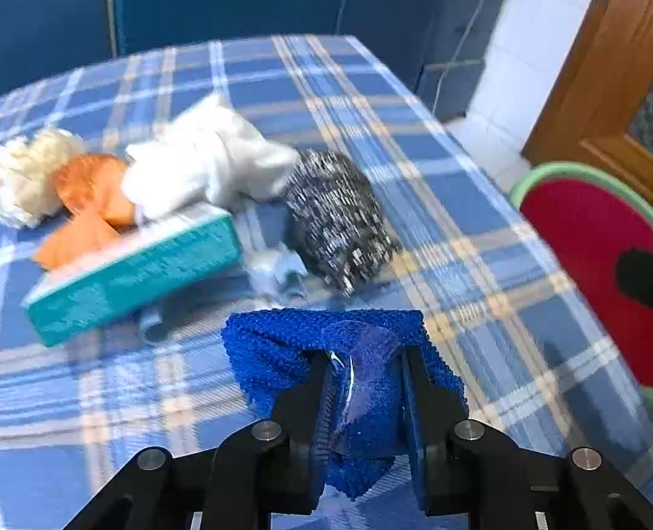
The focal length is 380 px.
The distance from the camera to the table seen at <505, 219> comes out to 21.2 cm.
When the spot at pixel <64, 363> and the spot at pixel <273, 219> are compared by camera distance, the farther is the spot at pixel <273, 219>.
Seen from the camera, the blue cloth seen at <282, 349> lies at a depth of 12.0 cm.
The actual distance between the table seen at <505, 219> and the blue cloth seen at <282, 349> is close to 16.2 cm.
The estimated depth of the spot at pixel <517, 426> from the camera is 13.5 cm.
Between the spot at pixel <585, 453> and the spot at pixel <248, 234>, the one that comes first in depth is the spot at pixel <585, 453>.
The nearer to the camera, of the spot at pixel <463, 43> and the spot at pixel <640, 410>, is the spot at pixel <640, 410>.
